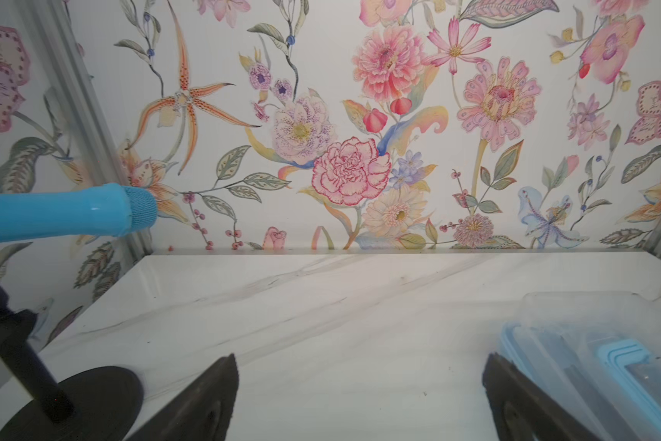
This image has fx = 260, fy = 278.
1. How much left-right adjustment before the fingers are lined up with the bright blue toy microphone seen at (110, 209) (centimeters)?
23.1 cm left.
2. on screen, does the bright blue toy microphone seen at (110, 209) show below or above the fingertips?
Above.
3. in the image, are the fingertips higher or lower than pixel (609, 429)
Higher.
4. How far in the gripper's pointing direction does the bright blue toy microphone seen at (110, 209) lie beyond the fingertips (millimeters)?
162 mm.
